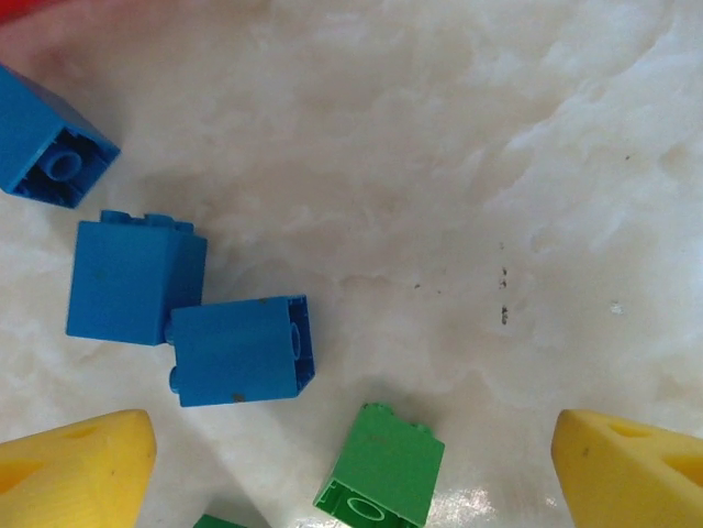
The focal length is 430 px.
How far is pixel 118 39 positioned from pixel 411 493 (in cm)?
20.6

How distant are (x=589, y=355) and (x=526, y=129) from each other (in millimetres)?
87

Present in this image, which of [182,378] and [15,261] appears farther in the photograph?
[15,261]

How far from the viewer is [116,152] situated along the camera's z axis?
0.174 meters

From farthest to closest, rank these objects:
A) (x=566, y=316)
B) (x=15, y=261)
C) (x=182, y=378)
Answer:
(x=15, y=261) → (x=566, y=316) → (x=182, y=378)

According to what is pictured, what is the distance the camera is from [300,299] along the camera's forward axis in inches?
6.09

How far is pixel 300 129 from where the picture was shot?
16.9 centimetres

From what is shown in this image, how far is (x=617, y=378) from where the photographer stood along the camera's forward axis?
0.507 ft

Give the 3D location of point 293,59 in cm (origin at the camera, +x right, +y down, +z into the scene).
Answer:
(-2.3, -8.3, 17.1)

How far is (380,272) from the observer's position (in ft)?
0.538

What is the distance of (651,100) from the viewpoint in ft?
0.517

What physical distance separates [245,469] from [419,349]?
0.266 feet

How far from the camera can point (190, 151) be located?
17.3cm

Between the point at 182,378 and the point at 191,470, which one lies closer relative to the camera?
the point at 182,378

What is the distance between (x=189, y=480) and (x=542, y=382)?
0.457 feet

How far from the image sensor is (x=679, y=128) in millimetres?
156

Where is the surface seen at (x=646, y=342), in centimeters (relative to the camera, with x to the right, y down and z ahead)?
(10.6, 2.7, 15.4)
